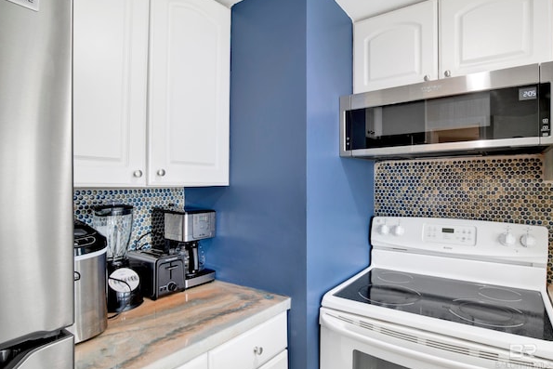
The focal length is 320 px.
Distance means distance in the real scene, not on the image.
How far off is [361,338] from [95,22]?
1406mm

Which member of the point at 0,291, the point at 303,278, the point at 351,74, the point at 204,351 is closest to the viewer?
the point at 0,291

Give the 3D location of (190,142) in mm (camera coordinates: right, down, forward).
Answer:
(-357, -172, 1330)

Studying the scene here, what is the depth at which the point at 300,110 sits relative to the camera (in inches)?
51.6

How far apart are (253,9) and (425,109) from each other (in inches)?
34.6

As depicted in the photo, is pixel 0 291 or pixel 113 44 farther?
pixel 113 44

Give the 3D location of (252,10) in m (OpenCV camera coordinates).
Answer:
(-0.11, -0.79, 1.47)

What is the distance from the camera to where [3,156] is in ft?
1.45

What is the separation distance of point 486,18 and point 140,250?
1779 millimetres

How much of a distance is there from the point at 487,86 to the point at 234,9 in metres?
1.15

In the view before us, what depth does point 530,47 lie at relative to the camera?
4.08ft

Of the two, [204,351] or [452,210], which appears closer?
[204,351]

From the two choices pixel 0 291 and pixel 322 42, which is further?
pixel 322 42

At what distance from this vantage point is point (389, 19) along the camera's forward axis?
154 cm

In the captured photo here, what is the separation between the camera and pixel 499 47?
51.1 inches

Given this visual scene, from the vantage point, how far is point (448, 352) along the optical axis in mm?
1039

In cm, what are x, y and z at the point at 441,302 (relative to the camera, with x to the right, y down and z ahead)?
(66, 47, 129)

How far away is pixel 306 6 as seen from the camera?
1.31 m

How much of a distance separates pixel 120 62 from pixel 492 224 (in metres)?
1.73

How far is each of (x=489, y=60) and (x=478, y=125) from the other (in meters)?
0.28

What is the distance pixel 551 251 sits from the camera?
147 centimetres

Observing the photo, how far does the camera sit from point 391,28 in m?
1.53

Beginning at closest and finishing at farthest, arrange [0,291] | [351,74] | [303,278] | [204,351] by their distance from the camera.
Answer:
1. [0,291]
2. [204,351]
3. [303,278]
4. [351,74]
